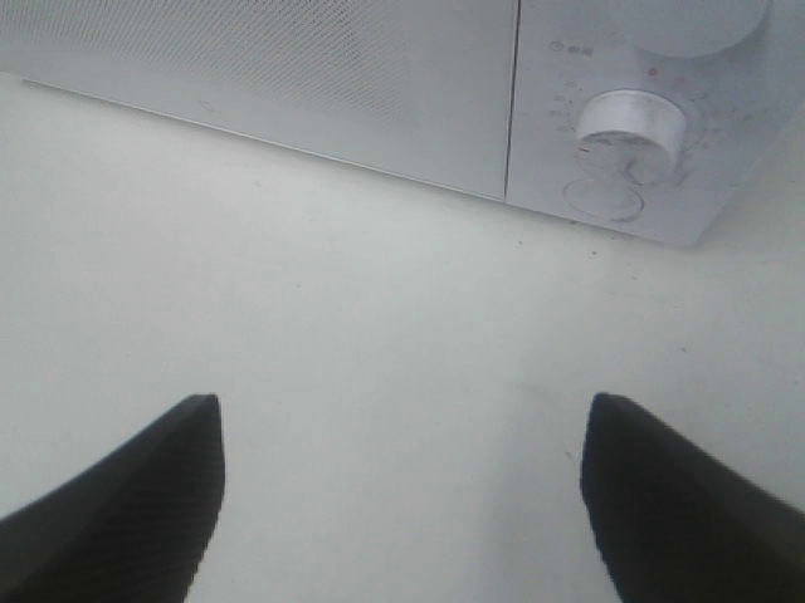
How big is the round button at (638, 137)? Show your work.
Real size ≈ 3.7 cm
Edges: (578, 123), (681, 148)
Size in the image = √((681 − 578)² + (148 − 123)²) = 106 px
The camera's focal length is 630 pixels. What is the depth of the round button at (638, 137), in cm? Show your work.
Distance = focal length × real size / size in the image = 630 × 3.7 / 106 = 22.0 cm
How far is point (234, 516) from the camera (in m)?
0.314
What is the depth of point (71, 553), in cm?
6.8
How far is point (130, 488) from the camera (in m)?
0.083
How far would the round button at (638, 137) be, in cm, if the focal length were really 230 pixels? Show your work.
Distance = focal length × real size / size in the image = 230 × 3.7 / 106 = 8.0 cm
